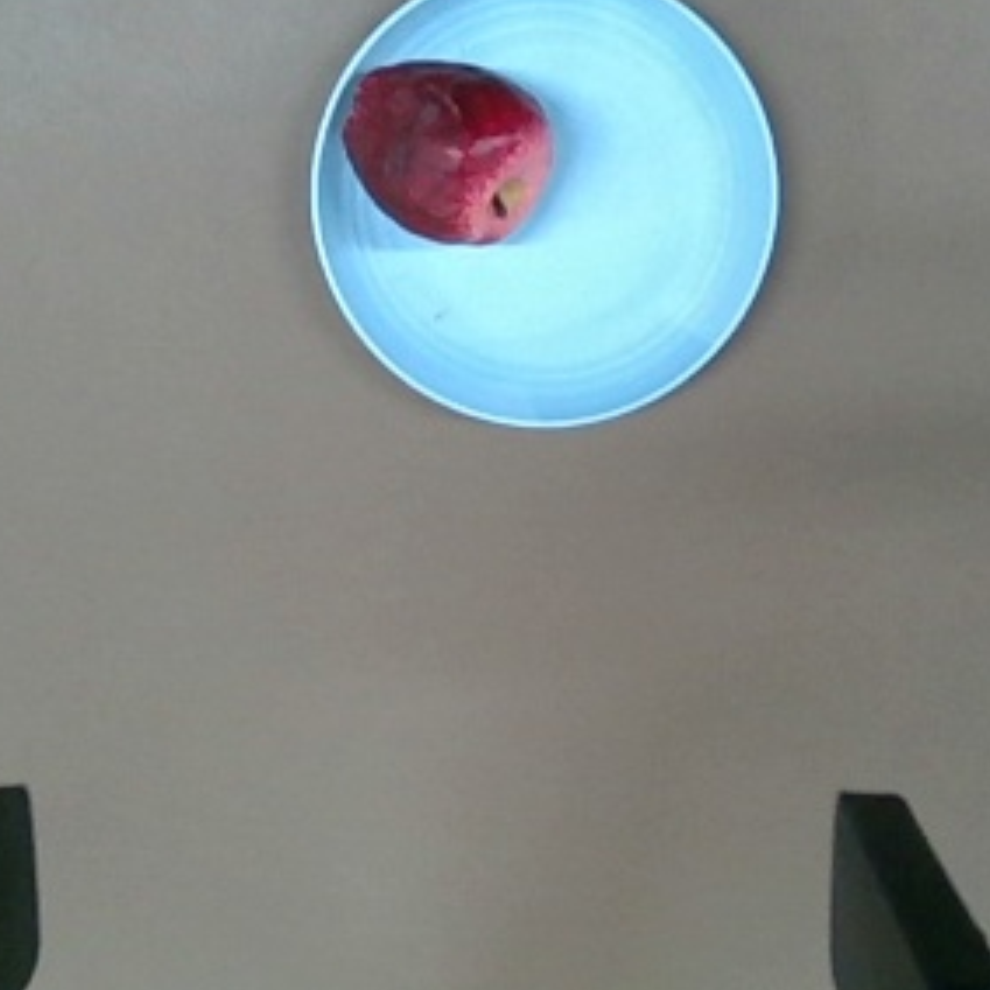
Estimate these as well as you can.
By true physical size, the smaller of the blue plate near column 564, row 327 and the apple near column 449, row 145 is the apple.
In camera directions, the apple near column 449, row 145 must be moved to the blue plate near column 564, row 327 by 2 inches right, 3 inches down and 3 inches forward.
